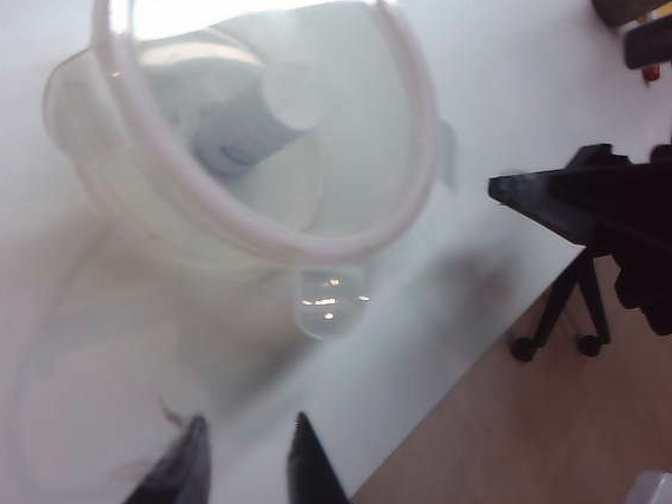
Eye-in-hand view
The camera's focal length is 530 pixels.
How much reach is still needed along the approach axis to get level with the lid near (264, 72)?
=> 15.5cm
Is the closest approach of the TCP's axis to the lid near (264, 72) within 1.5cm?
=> No
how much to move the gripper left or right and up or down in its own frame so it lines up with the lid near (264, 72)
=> 0.9cm to the left, 2.7cm up
